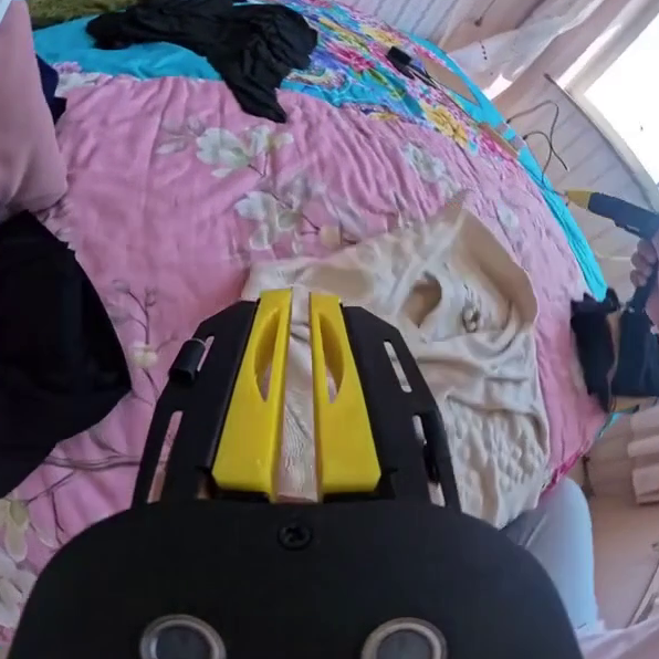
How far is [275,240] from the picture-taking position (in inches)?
15.29

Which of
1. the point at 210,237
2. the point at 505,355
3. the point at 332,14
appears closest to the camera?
the point at 210,237

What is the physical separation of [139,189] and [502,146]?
4.028 feet

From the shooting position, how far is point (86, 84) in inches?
12.49

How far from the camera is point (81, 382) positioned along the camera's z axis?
0.196m

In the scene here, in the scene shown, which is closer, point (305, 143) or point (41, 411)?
point (41, 411)

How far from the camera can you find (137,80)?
1.230ft

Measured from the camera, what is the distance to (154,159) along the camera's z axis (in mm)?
338

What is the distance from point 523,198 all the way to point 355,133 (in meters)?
0.611

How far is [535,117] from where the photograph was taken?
4.626 feet

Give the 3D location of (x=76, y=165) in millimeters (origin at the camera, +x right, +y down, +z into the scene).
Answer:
(-331, -207, 283)

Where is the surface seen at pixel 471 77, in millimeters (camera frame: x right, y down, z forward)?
(898, -1462, 1368)

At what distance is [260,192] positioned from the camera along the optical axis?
1.318 feet

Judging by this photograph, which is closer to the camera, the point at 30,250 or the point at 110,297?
the point at 30,250

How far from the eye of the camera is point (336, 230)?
43.8 centimetres

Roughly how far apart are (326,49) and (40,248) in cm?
95.0

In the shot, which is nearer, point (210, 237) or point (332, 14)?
point (210, 237)

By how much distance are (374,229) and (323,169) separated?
13.0cm

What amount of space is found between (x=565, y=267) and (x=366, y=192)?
2.423 ft

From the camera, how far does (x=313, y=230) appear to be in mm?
420

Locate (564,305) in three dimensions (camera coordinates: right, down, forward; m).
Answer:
(0.619, -0.044, 0.689)

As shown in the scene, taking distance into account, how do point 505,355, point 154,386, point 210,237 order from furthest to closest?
point 505,355 → point 210,237 → point 154,386

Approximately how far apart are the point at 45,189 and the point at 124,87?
29.2 cm
